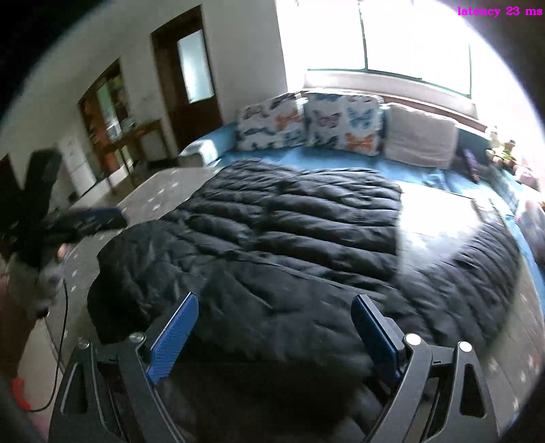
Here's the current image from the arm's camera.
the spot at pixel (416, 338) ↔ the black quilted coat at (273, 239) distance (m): 0.236
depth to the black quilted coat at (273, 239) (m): 0.289
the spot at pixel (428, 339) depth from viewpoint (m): 0.137
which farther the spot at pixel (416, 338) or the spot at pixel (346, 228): spot at pixel (346, 228)
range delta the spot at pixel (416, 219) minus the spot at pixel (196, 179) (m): -0.257
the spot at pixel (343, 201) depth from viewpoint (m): 0.322
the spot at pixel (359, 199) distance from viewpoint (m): 0.323
